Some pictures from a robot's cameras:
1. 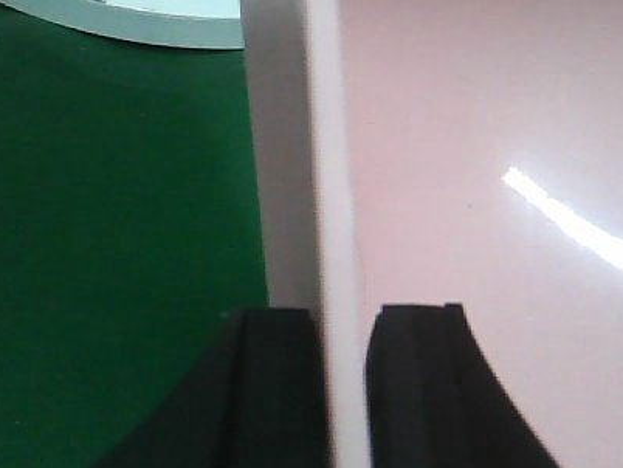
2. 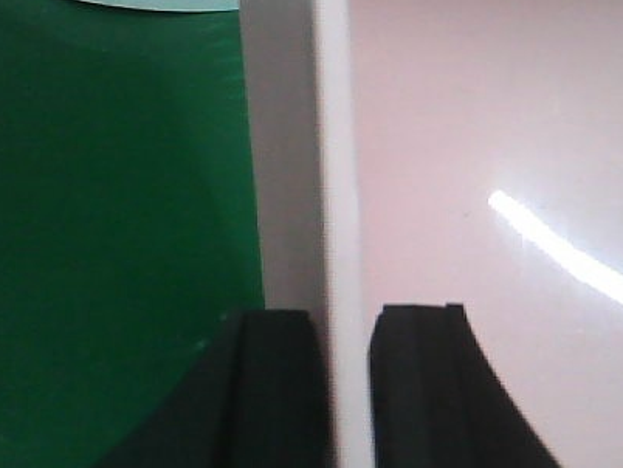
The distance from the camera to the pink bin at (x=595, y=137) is 22 centimeters.
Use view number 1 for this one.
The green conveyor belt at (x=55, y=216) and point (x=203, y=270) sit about 10 centimeters from each other.
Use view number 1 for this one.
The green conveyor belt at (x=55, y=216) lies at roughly 49 centimeters from the camera.
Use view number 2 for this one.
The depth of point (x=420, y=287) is 21 centimeters.
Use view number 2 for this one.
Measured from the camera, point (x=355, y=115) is 21 centimeters away.
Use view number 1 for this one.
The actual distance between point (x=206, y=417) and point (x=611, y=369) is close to 16 centimeters.
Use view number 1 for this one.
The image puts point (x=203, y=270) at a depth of 48 centimeters.
